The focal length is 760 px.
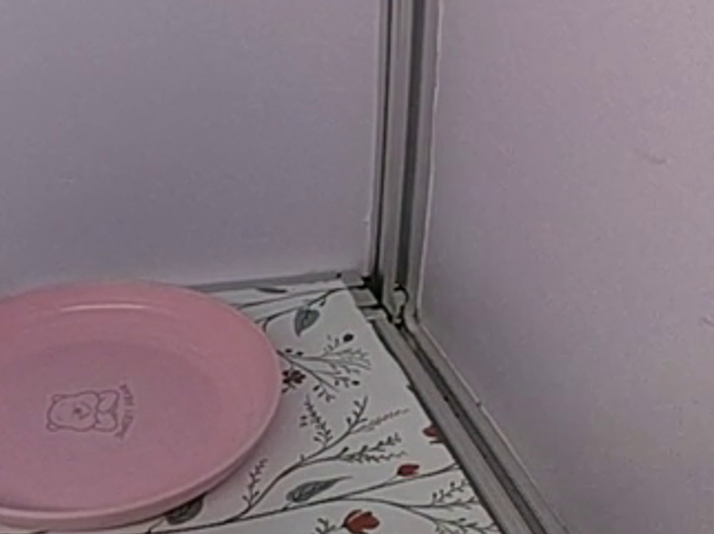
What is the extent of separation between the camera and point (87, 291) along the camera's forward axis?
0.426m

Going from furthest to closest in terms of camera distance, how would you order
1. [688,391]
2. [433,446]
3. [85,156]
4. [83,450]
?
1. [85,156]
2. [433,446]
3. [83,450]
4. [688,391]

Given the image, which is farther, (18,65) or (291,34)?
(291,34)

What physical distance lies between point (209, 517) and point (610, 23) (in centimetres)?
27.6

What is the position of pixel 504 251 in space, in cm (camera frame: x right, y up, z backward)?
(8.4, 0.9, -42.7)

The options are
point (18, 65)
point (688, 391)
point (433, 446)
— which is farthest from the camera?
point (18, 65)

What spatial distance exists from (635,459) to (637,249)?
9.2 centimetres

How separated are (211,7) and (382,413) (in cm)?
26.8

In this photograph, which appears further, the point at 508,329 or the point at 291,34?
the point at 291,34

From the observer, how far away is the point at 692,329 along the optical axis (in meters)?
0.281

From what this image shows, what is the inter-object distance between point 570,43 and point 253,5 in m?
0.214

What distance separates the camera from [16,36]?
1.374 ft

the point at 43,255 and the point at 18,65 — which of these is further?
the point at 43,255

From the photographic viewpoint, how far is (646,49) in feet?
0.955

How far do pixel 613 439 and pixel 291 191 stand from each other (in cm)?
28.3

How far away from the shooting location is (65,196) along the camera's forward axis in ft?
1.544

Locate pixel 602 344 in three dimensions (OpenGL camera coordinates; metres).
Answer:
(0.115, -0.036, -0.342)

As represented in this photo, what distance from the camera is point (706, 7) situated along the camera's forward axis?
25.3 cm

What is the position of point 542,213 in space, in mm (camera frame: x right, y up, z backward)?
(97, 27, -387)

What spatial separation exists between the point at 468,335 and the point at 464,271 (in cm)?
4.1

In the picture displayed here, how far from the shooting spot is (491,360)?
450 mm

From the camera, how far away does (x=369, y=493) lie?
331 millimetres

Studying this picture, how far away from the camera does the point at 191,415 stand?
359 mm
